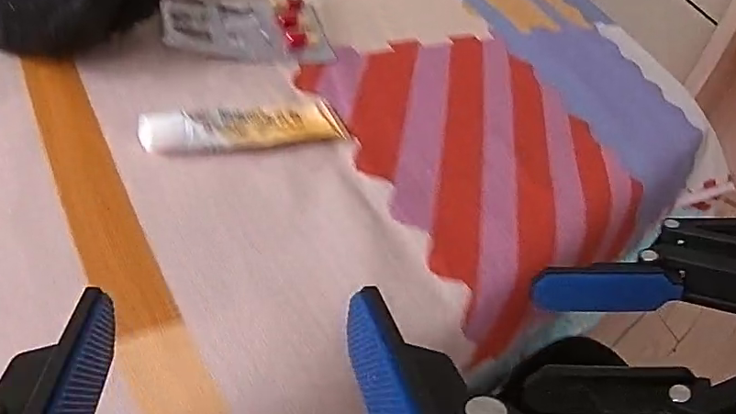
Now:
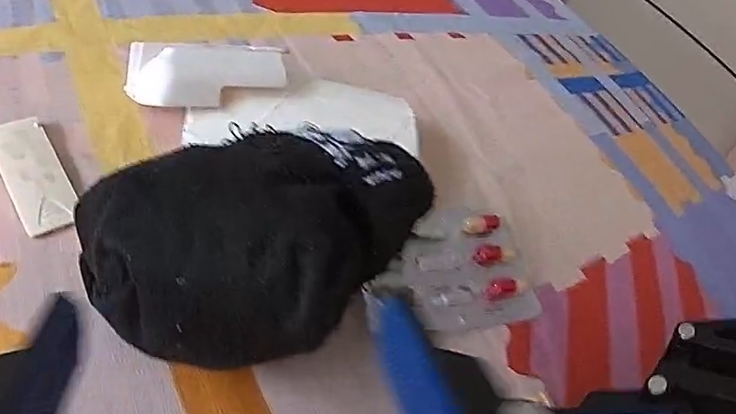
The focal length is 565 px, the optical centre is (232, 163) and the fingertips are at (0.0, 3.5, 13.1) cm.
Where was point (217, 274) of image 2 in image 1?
out of view
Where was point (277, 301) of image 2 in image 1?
out of view
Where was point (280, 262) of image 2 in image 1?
out of view
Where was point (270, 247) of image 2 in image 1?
out of view
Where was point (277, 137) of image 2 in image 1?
out of view
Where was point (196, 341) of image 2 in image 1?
[24, 20]
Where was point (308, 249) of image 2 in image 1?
out of view
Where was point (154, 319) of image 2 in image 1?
[1, 11]
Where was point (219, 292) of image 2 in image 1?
out of view
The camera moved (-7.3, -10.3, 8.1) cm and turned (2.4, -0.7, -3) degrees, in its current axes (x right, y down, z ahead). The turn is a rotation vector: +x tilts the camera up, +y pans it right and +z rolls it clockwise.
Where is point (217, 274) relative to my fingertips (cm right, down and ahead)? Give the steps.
Match in image 1: out of view, so can't triangulate
Estimated depth ≈ 13.8 cm
Right of the camera = (x - centre x) * depth / focal length = (217 - 232) * 13.8 / 565 = -0.4 cm
Down from the camera = (y - centre y) * depth / focal length = (274 - 163) * 13.8 / 565 = 2.7 cm
From the fingertips = (right, down, depth) - fingertips = (-0.4, 2.7, 13.8) - (0.0, 3.5, 13.1) = (-0.4, -0.8, 0.7) cm
If I closed now, would that point be between the fingertips? maybe
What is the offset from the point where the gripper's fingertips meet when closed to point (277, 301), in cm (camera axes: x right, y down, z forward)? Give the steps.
Match in image 1: out of view, so can't triangulate
Estimated depth ≈ 13.8 cm
Right of the camera = (x - centre x) * depth / focal length = (277 - 232) * 13.8 / 565 = 1.1 cm
Down from the camera = (y - centre y) * depth / focal length = (301 - 163) * 13.8 / 565 = 3.4 cm
From the fingertips = (right, down, depth) - fingertips = (1.1, 3.4, 13.8) - (0.0, 3.5, 13.1) = (1.1, -0.1, 0.7) cm
If I closed now, would that point be between the fingertips? maybe
